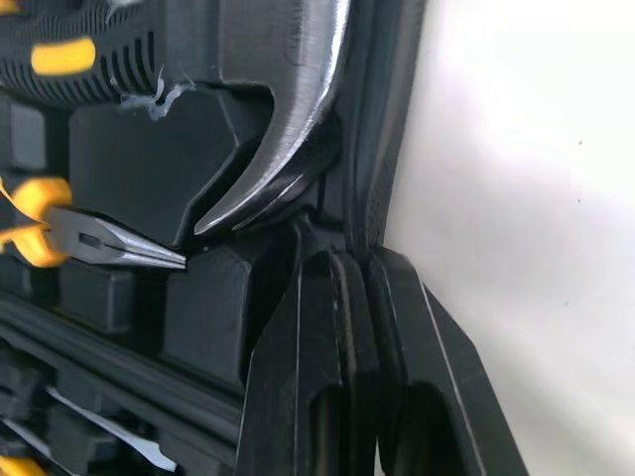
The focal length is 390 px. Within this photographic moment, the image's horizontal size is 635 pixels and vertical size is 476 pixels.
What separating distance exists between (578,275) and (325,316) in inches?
2.55

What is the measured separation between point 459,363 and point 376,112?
0.175ft

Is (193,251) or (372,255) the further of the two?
(193,251)

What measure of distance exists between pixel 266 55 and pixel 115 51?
0.201ft

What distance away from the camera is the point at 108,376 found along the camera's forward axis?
0.140 m

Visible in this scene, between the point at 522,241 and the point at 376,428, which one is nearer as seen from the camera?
the point at 376,428

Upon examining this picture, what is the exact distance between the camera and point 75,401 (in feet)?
0.524

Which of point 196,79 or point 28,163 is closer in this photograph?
point 196,79

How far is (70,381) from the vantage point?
6.23 inches

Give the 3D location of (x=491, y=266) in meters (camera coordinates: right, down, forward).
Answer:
(0.045, 0.007, 0.098)

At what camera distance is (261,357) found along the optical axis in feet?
0.204

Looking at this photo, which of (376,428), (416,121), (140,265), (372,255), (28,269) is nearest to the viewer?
(376,428)

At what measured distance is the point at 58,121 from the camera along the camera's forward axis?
0.161m

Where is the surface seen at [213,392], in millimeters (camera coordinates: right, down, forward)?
(-29, 45, 113)

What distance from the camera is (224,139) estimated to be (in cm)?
10.5

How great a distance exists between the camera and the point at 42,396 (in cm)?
17.2

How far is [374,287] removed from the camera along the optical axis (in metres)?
0.073

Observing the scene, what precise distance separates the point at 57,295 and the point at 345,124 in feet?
0.472

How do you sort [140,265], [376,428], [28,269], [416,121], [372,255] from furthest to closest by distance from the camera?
[28,269]
[140,265]
[416,121]
[372,255]
[376,428]

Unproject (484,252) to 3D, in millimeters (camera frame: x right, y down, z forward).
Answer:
(43, 4, 99)

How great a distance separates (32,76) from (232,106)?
0.102 meters

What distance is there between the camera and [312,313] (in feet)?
0.216

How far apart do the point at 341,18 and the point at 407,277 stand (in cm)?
5.7
